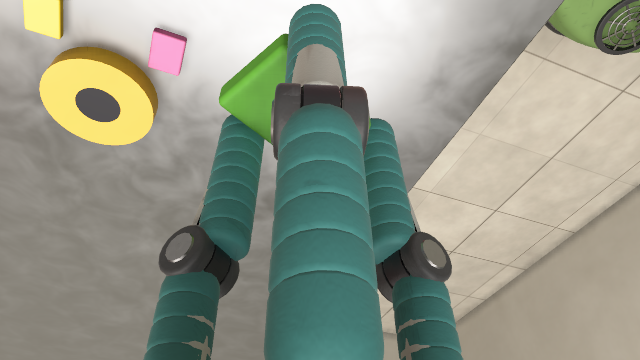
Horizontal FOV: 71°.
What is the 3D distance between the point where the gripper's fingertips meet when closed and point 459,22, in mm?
312

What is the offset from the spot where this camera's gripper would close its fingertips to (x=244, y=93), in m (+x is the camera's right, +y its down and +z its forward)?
(-0.018, -0.008, -0.004)

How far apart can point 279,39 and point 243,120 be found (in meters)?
0.026

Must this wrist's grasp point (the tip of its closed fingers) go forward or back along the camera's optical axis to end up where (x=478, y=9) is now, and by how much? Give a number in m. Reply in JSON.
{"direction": "forward", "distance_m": 0.252}

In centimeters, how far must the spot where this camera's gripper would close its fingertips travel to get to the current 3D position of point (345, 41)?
29.3

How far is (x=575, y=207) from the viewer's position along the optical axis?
1753mm

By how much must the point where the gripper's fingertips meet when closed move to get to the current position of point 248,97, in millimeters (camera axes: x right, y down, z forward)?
(-17, -7, -3)

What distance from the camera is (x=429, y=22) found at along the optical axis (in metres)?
0.390

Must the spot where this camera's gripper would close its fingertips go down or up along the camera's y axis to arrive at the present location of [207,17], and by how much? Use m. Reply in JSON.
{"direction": "up", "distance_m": 0.122}

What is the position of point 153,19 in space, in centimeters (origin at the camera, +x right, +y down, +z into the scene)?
(-14.2, -13.6, 38.4)

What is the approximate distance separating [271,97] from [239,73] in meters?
0.012

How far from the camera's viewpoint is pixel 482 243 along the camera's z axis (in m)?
1.919

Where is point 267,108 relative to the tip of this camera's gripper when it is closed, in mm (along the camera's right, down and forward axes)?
(-12, -5, 0)

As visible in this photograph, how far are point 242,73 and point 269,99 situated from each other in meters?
0.010

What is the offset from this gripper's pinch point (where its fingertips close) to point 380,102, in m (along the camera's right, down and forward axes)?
(0.063, -0.061, 0.321)

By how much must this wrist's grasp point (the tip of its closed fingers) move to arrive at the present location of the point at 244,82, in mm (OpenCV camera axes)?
(-18, -11, -6)

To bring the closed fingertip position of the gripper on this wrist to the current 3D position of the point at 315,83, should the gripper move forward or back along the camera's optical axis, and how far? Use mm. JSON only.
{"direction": "back", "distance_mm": 47}

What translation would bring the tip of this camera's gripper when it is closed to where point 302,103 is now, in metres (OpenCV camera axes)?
(0.000, 0.003, -0.054)

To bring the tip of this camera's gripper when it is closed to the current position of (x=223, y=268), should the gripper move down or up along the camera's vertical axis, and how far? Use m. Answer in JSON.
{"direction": "down", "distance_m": 0.038}

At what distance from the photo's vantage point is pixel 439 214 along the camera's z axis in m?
1.773
